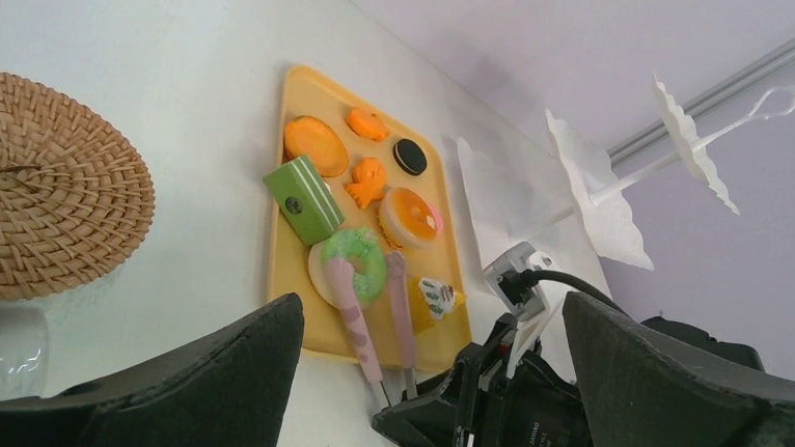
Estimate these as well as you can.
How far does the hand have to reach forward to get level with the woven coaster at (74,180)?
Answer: Around 5.5 cm
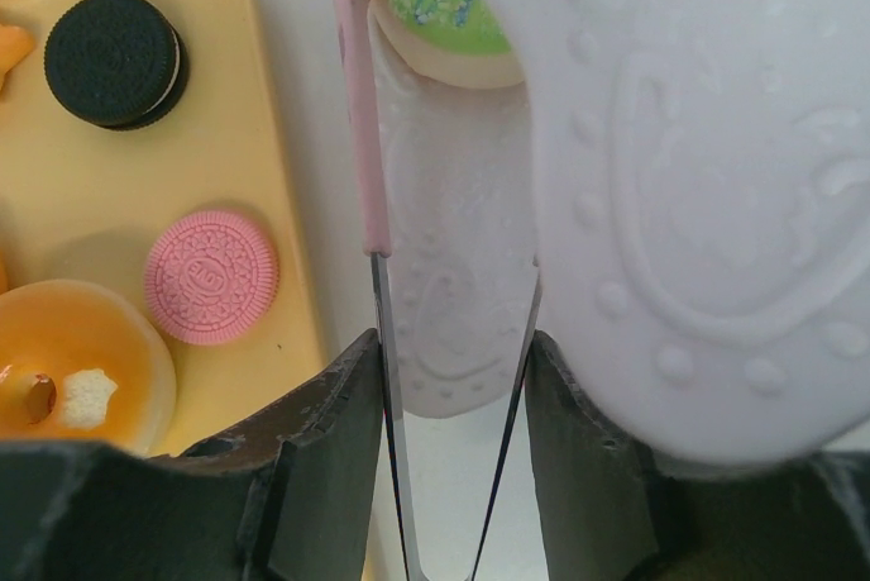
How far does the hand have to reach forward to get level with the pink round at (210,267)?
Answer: Around 3.4 cm
